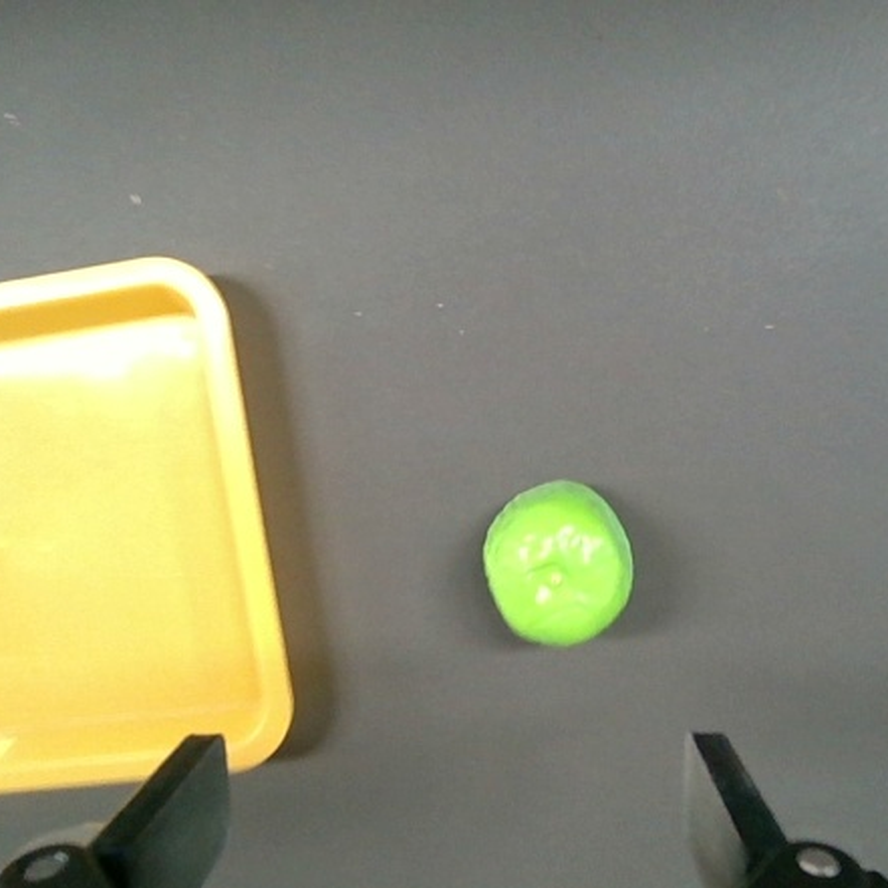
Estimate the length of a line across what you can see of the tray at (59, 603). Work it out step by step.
Actual span ≈ 26.9 cm
Edge pixels: (23, 280), (70, 783)
Span in the image = √((70 - 23)² + (783 - 280)²) = 505 px
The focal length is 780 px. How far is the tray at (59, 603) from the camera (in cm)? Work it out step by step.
Depth = focal length · actual span / span in the image = 780 · 26.9 / 505 = 41.5 cm
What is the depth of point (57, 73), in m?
0.404
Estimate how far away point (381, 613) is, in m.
0.421
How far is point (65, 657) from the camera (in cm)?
43.8
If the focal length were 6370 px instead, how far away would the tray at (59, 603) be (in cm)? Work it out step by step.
Depth = focal length · actual span / span in the image = 6370 · 26.9 / 505 = 339.3 cm
